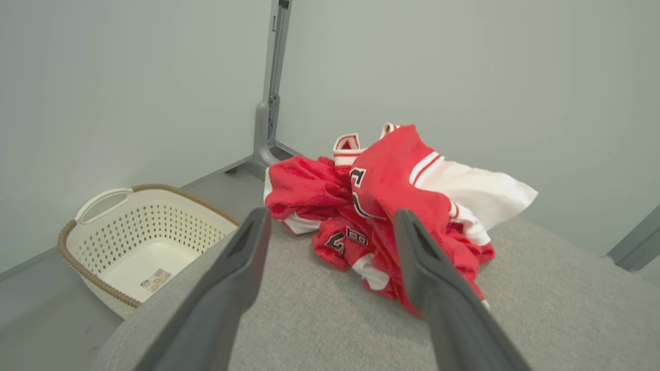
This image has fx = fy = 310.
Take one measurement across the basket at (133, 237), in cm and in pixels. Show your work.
Real span ≈ 25.6 cm
Endpoints: (82, 279), (188, 193)
Span in pixels = sqrt((188 - 82)^2 + (279 - 193)^2) = 136 px
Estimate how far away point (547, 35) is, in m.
0.570
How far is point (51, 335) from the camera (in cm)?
53.2
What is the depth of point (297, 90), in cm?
92.7
